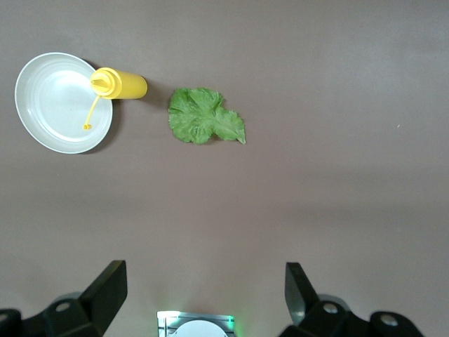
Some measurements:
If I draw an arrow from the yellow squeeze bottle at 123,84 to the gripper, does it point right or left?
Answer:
Right.
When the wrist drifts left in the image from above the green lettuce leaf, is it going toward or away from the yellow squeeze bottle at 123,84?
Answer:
Toward.
